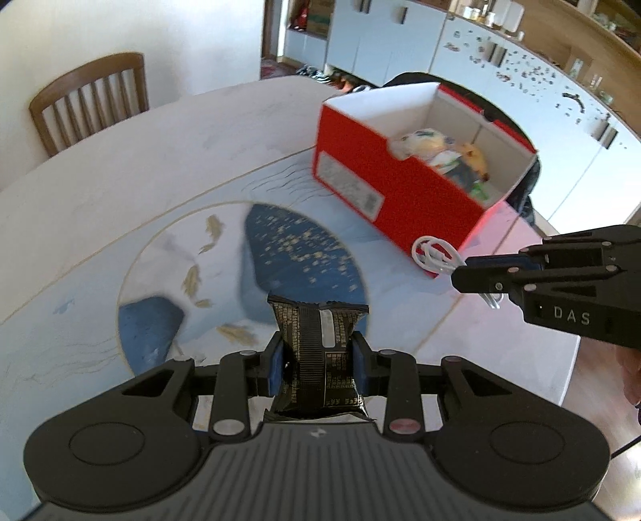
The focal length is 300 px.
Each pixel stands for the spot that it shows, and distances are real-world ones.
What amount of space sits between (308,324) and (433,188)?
0.620 feet

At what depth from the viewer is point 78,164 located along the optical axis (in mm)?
350

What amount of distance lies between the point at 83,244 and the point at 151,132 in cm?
24.3

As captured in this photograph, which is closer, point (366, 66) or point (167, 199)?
point (167, 199)

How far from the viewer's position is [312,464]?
0.05 m

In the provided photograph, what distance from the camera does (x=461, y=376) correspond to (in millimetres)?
78

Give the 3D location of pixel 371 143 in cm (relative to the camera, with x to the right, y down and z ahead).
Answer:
(5.4, -12.7, 28.4)

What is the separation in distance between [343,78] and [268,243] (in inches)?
101.95

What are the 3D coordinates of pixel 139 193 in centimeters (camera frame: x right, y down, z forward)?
(-23.3, -9.7, 33.1)

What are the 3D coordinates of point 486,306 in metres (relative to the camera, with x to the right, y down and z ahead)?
(0.193, 0.045, 0.306)

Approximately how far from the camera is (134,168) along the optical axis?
1.170 ft

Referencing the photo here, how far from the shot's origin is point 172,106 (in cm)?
46.6

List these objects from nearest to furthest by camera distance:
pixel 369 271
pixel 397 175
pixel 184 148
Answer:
pixel 397 175 → pixel 369 271 → pixel 184 148

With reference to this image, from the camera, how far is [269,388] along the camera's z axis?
0.10 metres

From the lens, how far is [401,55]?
172.5cm

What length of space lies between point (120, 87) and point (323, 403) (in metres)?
1.20

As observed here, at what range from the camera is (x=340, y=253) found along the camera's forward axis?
0.32 meters

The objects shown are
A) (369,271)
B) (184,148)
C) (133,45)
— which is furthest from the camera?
(133,45)

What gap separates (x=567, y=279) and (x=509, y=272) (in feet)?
0.12

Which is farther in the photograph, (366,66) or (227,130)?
(366,66)

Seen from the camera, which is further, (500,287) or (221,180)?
(221,180)

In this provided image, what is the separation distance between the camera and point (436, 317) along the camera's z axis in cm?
29.0

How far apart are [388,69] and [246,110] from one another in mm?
1998
